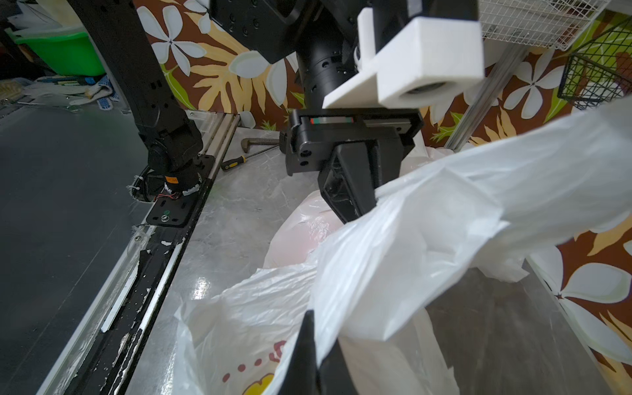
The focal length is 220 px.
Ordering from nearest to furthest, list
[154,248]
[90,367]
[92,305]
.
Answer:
[90,367] → [92,305] → [154,248]

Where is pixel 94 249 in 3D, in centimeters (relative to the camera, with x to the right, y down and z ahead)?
(-37.8, 8.3, 38.0)

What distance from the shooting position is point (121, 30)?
280 millimetres

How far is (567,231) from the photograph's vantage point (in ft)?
0.23

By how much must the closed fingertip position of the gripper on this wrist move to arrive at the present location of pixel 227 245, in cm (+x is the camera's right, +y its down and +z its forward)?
(-16.6, 3.4, 32.4)

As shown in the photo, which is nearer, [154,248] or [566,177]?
[566,177]

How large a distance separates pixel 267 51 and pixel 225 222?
336mm

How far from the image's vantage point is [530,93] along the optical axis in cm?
54.0

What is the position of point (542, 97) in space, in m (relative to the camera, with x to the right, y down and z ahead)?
(0.529, -0.216, 0.512)

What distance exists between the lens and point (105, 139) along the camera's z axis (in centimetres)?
55.0

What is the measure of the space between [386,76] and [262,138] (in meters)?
0.59

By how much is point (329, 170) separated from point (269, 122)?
2.022 feet

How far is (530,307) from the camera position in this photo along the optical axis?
1.357 feet

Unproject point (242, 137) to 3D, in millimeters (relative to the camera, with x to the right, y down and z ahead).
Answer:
(-207, -160, 637)

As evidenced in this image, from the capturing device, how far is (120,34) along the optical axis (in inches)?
11.05

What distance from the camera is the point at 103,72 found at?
0.67 metres

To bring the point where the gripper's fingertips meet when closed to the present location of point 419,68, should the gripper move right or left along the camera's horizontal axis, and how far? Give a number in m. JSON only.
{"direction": "right", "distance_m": 0.037}

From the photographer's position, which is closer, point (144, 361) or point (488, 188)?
point (488, 188)

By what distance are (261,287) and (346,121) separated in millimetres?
123

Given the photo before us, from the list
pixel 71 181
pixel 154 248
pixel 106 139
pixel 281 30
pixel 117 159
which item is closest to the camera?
pixel 281 30

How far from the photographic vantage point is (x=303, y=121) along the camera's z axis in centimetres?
14.4

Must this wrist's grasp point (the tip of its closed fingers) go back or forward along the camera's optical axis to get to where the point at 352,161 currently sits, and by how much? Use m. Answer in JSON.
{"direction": "forward", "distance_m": 0.049}

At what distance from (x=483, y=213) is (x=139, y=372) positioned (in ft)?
1.36

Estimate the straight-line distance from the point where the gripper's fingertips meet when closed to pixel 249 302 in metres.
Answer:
0.08

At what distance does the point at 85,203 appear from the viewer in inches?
17.00

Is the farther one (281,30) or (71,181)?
(71,181)

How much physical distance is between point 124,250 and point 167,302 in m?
0.13
